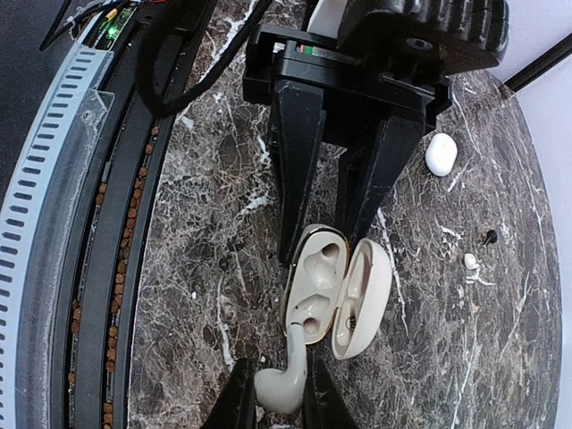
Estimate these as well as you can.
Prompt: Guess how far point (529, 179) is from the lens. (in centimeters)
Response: 46 cm

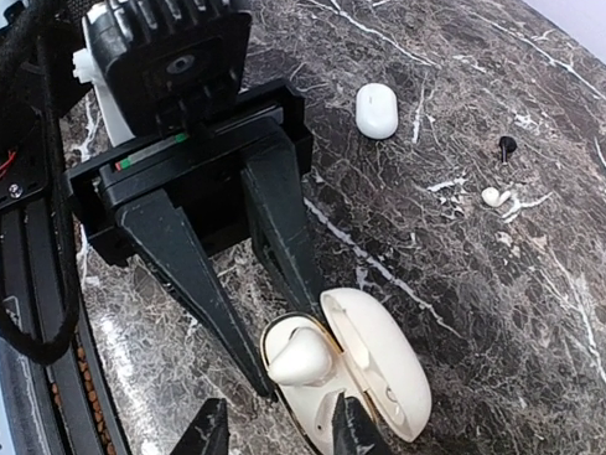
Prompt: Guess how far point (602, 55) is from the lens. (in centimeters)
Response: 50 cm

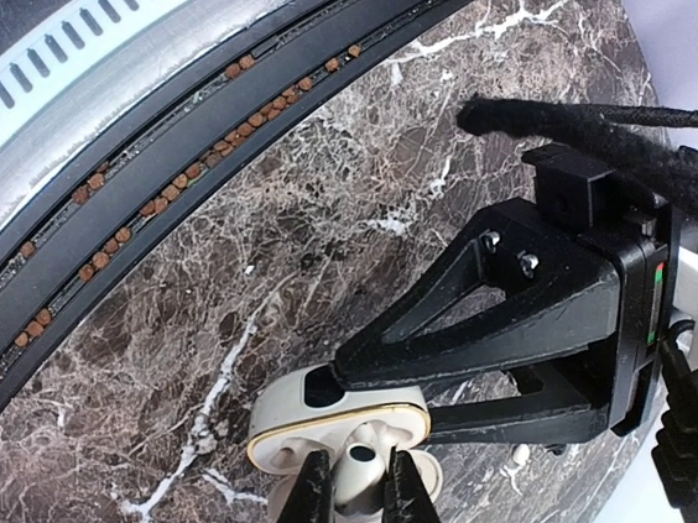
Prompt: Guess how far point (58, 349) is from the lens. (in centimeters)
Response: 17 cm

